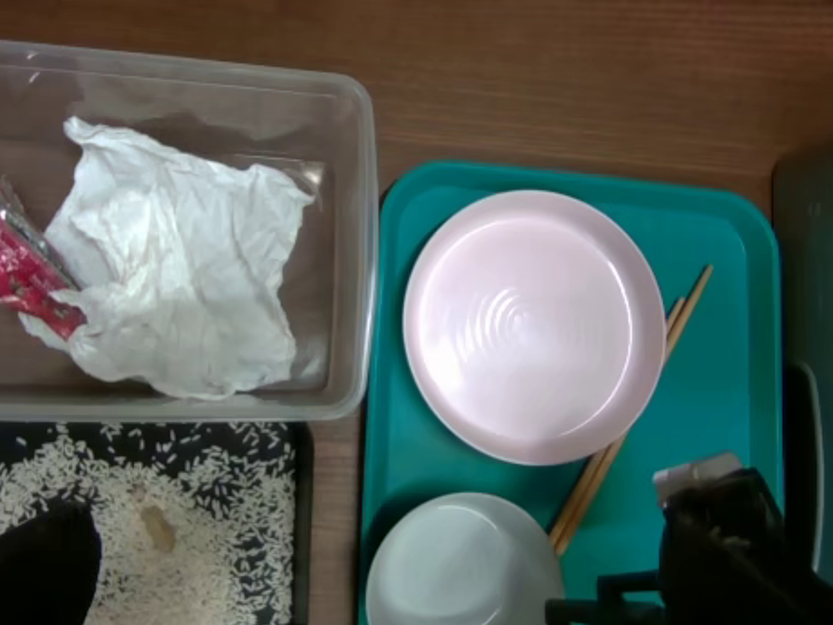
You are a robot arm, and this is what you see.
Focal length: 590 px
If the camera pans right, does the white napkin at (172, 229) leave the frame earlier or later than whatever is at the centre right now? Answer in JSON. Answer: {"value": "earlier"}
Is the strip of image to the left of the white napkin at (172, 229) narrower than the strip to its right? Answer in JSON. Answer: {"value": "yes"}
